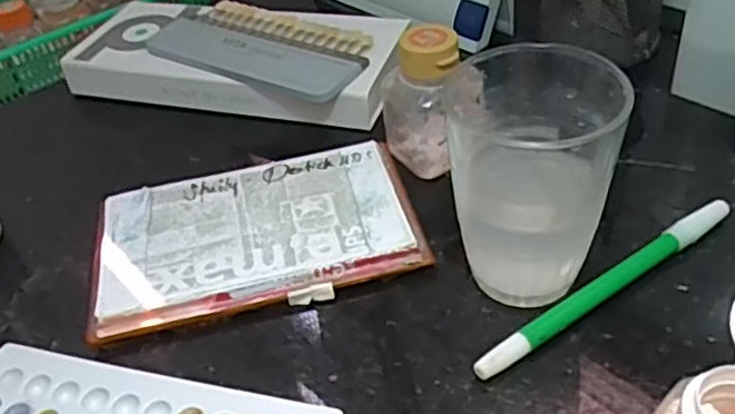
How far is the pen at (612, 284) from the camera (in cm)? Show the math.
Edges: (474, 373), (728, 202)
Real size across the line of sight ≈ 12.9 cm
Size in the image = √((728 − 474)² + (373 − 202)²) = 306 px
Focal length ≈ 690 px
Depth = focal length × real size / size in the image = 690 × 12.9 / 306 = 29.1 cm
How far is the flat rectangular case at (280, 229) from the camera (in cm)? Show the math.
Edges: (89, 283), (417, 216)
Real size across the line of sight ≈ 16.2 cm
Size in the image = √((417 − 89)² + (283 − 216)²) = 335 px
Depth = focal length × real size / size in the image = 690 × 16.2 / 335 = 33.4 cm
